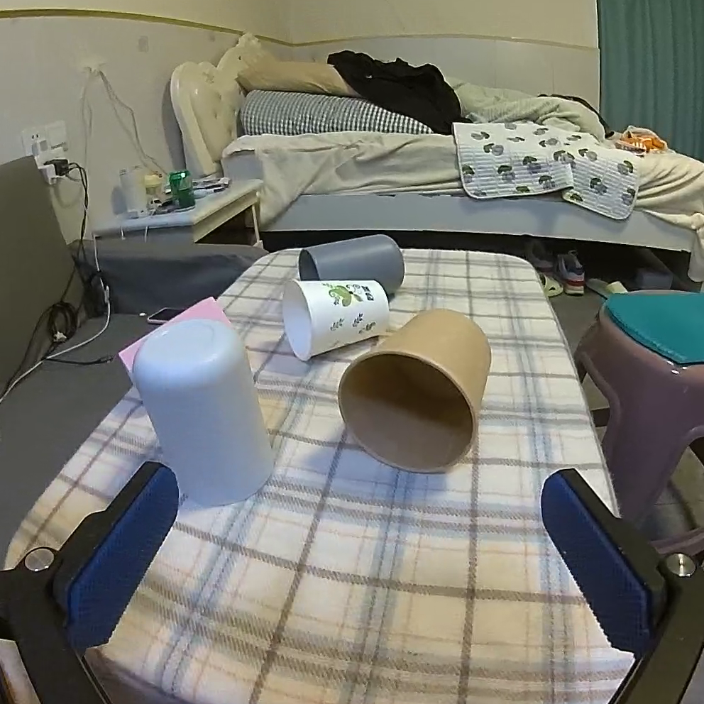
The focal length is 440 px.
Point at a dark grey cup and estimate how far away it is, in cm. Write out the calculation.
Position in the image: (367, 256)
Endpoints: (303, 250), (404, 269)
Apparent span = sqrt((404 - 303)**2 + (269 - 250)**2) = 103 px
Actual span ~ 11.1 cm
Distance = focal length * actual span / apparent span = 440 * 11.1 / 103 = 47.4 cm
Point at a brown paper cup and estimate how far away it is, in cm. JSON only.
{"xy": [411, 397], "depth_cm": 32.8}
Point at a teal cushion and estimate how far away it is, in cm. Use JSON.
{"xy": [683, 327], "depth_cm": 48.2}
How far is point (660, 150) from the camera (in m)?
1.401
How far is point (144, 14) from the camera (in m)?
1.115
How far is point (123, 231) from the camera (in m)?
1.109
